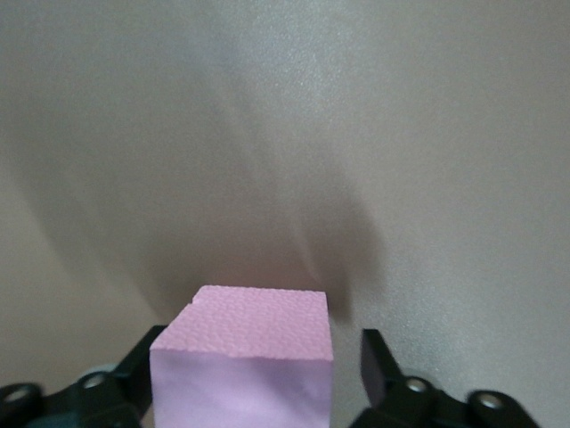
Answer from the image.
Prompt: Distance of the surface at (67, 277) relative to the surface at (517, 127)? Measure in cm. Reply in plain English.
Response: From the surface at (517, 127) to the surface at (67, 277) it is 22.5 cm.

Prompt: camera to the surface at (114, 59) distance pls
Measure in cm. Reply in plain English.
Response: In camera coordinates, the surface at (114, 59) has a depth of 15.5 cm.

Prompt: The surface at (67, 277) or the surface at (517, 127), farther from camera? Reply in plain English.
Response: Of the pair the surface at (67, 277) and the surface at (517, 127), the one farther out is the surface at (67, 277).

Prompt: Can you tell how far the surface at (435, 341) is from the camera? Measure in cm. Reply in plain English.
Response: The surface at (435, 341) sits 16.7 cm from the camera.

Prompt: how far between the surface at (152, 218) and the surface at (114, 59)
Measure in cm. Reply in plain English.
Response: The estimated distance from the surface at (114, 59) to the surface at (152, 218) is 7.4 cm.

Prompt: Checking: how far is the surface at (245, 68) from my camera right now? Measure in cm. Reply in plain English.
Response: From the viewpoint of this photo, the surface at (245, 68) is 15.3 cm away.

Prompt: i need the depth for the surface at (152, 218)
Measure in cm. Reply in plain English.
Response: The z-distance from the camera to the surface at (152, 218) is 16.6 cm.

